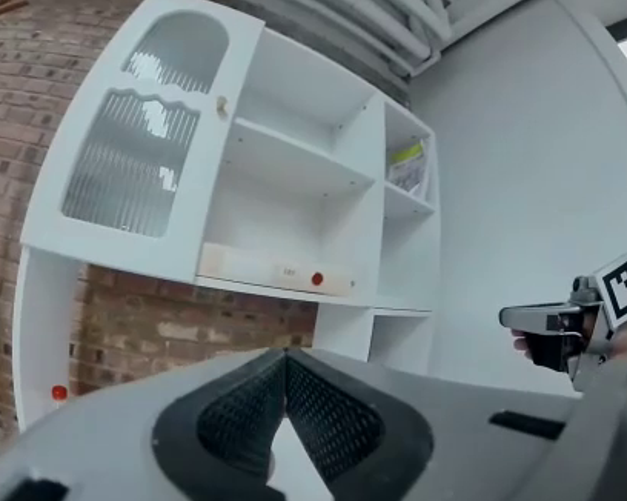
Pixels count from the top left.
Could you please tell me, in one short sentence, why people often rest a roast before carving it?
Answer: Resting helps the meat keep more of its juices when it is cut.
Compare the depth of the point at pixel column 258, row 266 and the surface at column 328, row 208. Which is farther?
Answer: surface at column 328, row 208
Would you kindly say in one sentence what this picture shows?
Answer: It shows a tilted, wide-angle view past a dark gripper towards a mostly empty white shelving cabinet in front of a brick wall.
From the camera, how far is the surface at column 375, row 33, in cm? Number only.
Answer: 92.2
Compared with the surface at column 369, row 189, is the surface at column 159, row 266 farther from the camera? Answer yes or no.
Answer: No
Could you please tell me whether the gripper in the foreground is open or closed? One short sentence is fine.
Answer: The gripper's fingers look closed, as their tips meet.
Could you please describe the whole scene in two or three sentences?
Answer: A white cabinet with open shelves and a door with ribbed glass panels stands against a brick wall, beside a plain pale wall. Most of the shelves are empty, apart from some papers or packets on the right and a long pale strip with a red round spot along the bottom. Dark gripper fingers fill the lower foreground, and a hand is partly visible at the right with another gripper-like device bearing a black and white marker.
